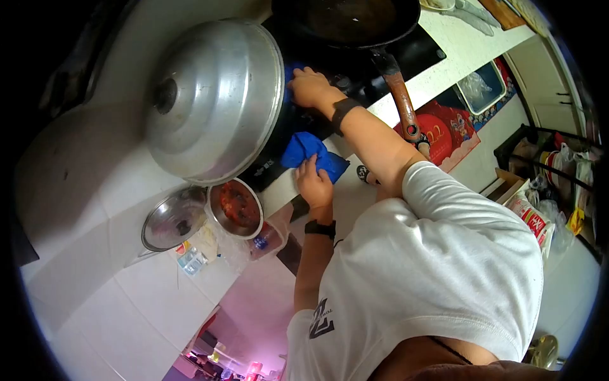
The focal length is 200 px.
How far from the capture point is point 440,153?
1.10 m

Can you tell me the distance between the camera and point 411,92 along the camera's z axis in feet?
1.35

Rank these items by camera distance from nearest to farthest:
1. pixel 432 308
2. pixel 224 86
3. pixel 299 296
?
1. pixel 432 308
2. pixel 224 86
3. pixel 299 296

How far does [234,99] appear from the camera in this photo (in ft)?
0.82

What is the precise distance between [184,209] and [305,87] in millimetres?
474

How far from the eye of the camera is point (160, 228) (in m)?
0.45

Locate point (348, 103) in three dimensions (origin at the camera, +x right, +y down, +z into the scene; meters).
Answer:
(0.069, -0.184, 0.320)

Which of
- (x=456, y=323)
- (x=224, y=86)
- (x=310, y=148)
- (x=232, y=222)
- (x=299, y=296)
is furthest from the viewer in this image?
(x=232, y=222)

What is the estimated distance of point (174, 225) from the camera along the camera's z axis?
494 millimetres

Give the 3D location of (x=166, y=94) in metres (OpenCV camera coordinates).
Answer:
(-0.252, -0.191, 0.230)

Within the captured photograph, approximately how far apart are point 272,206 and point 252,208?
2.53 inches

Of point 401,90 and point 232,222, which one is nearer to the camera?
point 401,90

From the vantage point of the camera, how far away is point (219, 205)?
2.032 ft

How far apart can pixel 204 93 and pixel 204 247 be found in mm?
717

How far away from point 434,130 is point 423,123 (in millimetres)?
99

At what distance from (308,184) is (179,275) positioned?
71.9 centimetres

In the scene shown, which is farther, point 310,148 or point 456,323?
point 310,148

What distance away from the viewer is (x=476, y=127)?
990 millimetres

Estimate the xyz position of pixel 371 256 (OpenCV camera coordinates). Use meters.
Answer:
(0.077, 0.066, 0.235)

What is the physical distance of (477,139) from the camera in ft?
3.33

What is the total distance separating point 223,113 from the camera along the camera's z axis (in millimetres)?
257

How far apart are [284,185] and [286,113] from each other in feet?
0.74
